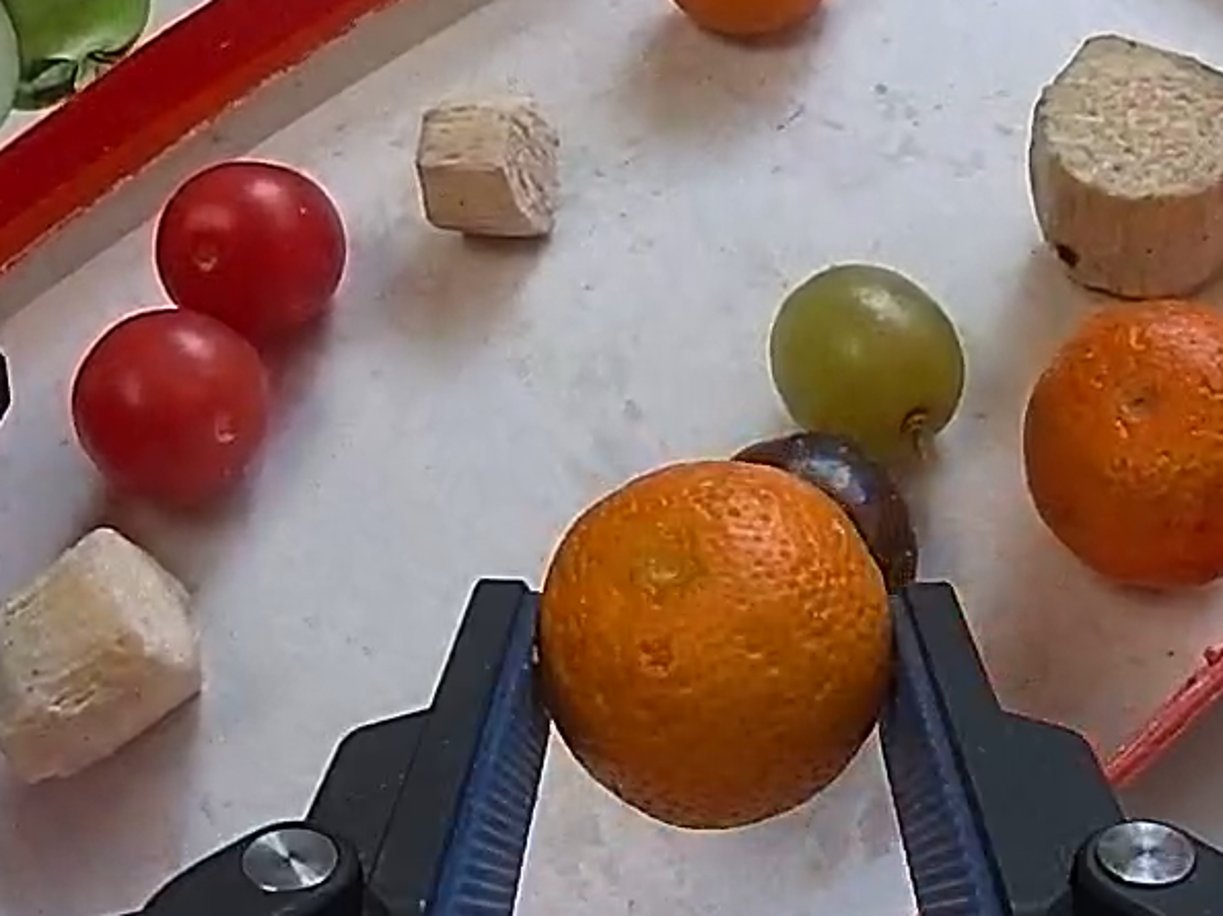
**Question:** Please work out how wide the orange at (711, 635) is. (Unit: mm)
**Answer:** Best guess: 31 millimetres.

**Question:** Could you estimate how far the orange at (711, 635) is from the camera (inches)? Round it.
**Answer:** Looks like 4 inches.

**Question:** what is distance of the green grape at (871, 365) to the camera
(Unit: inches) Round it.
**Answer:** That's 6 inches.

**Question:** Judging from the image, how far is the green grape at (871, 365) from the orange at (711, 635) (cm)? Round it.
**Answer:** It's about 7 centimetres.

